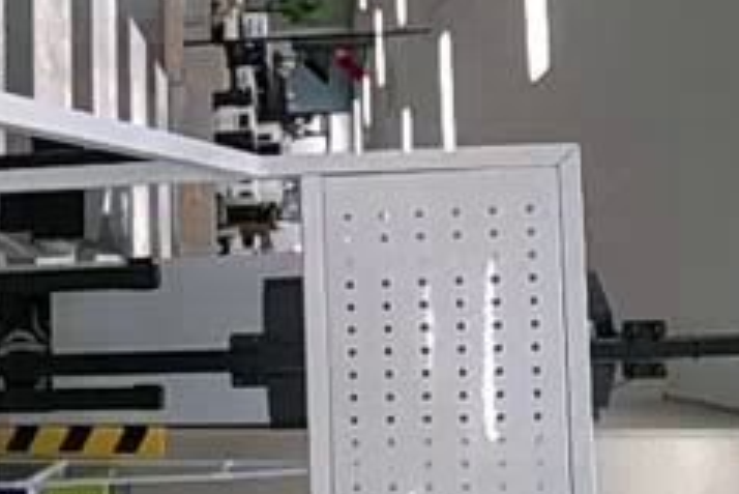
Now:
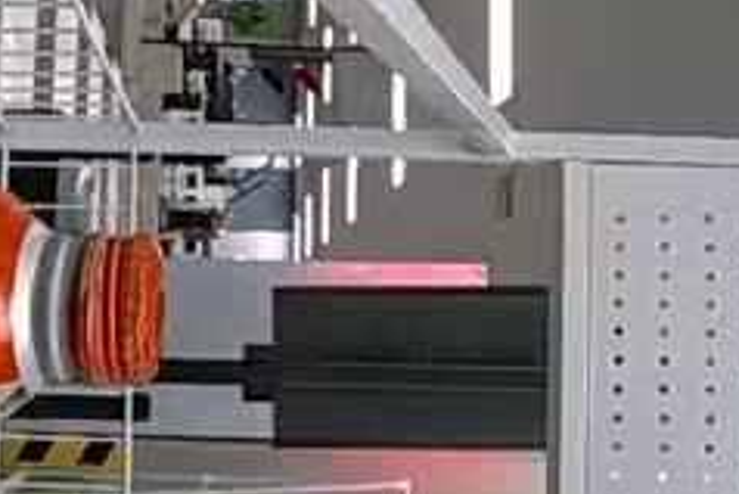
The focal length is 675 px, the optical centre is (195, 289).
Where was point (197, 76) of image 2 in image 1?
[246, 72]
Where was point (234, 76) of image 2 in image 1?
[284, 68]
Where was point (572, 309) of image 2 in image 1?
[313, 298]
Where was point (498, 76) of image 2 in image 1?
[536, 52]
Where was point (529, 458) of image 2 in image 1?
hidden
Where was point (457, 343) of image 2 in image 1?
hidden
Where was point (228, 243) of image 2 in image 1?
[287, 236]
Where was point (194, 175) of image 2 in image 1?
hidden
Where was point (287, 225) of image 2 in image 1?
hidden
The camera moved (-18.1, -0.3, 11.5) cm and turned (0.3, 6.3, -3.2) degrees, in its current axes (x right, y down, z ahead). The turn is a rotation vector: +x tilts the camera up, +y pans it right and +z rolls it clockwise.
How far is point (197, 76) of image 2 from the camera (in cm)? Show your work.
In image 1: (246, 72)
Lens distortion: small
Without the rotation = (246, 72) rotated by (-0.3, -6.3, 3.2) degrees = (184, 78)
Shift in x = 184 - 197 = -13 px
Pixels from centre = 184 - 195 = -11 px
Depth = (focal length * move right - pixels from centre * move ahead) / shift = (675 * (-18.1) - (-11) * 11.5) / (-13) = (-12217.5 - (-126.5)) / (-13) = -12091 / (-13) = 930.1 cm
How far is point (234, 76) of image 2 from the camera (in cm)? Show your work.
In image 1: (284, 68)
Lens distortion: small
Without the rotation = (284, 68) rotated by (-0.3, -6.3, 3.2) degrees = (221, 77)
Shift in x = 221 - 234 = -13 px
Pixels from centre = 221 - 195 = 26 px
Depth = (focal length * move right - pixels from centre * move ahead) / shift = (675 * (-18.1) - 26 * 11.5) / (-13) = (-12217.5 - 299) / (-13) = -12516.5 / (-13) = 962.8 cm
